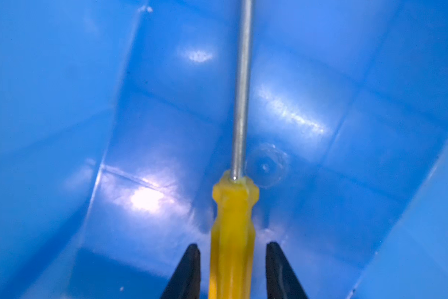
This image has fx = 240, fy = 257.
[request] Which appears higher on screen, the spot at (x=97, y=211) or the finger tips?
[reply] The spot at (x=97, y=211).
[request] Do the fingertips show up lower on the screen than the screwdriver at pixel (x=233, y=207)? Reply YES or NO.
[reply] YES.
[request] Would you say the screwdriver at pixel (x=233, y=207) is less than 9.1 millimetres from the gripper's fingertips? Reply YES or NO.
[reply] NO.
